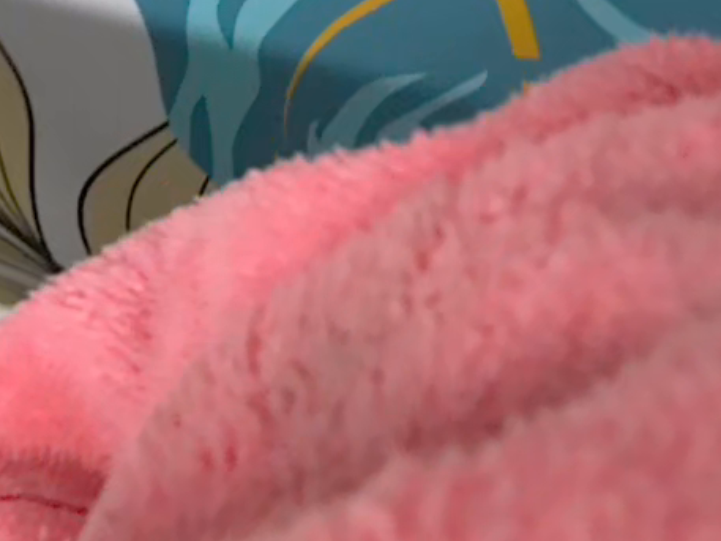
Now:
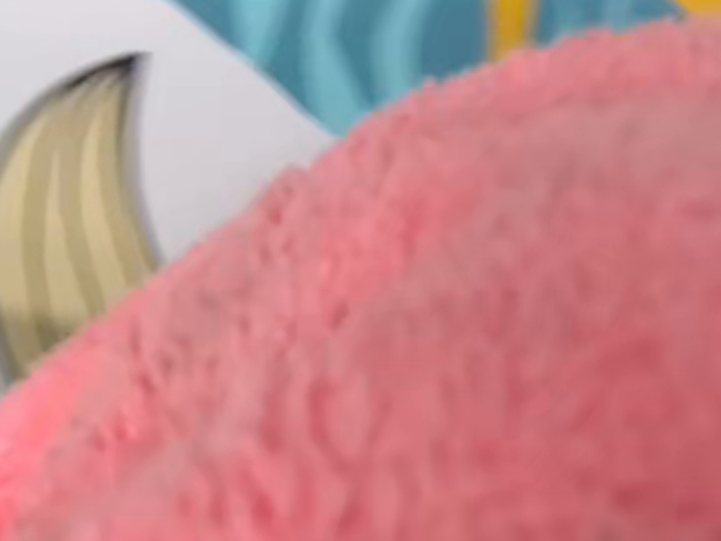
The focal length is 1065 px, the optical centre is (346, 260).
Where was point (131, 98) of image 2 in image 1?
out of view
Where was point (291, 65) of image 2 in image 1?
out of view
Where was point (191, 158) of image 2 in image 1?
out of view
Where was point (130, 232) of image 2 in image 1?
out of view
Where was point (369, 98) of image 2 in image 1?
out of view
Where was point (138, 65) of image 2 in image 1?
out of view
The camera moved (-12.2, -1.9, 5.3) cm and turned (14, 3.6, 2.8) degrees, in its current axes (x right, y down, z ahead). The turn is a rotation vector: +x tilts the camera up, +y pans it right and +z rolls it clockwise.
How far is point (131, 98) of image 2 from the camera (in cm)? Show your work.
In image 1: out of view, so can't triangulate
Depth ≈ 27.1 cm
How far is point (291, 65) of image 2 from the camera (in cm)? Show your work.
In image 1: out of view, so can't triangulate
Depth ≈ 25.8 cm
